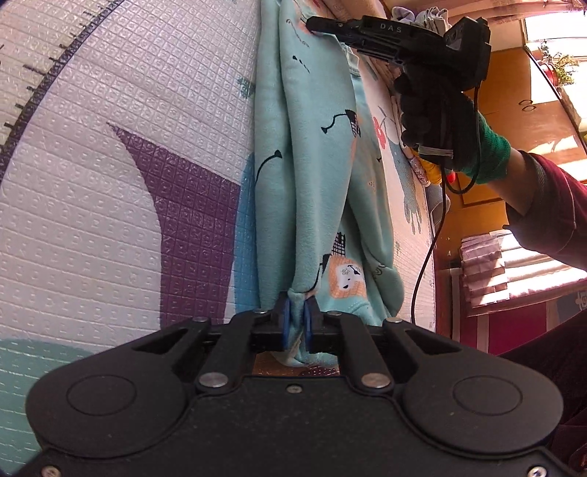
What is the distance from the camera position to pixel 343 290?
200mm

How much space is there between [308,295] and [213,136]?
10.9 cm

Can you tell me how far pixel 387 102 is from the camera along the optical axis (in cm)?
57.8

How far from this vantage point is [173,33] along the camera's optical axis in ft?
0.42

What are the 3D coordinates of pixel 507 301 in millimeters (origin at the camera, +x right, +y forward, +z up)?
(788, 766, -243)

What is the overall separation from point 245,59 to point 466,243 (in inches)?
45.61

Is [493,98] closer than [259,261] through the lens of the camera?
No

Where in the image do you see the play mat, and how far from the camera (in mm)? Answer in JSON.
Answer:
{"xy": [110, 146], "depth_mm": 99}

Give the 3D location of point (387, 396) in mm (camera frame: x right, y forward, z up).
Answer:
(21, 52, -37)

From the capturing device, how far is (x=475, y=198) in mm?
1187

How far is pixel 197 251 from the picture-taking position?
132 mm

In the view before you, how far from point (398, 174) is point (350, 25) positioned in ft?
1.08

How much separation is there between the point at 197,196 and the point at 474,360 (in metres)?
0.14

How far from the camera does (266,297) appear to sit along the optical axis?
0.15m

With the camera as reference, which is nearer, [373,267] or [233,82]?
[233,82]

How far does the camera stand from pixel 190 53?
0.14 metres

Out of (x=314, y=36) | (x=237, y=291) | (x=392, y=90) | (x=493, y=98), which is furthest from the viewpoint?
(x=493, y=98)

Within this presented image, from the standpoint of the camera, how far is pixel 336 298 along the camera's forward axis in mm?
192
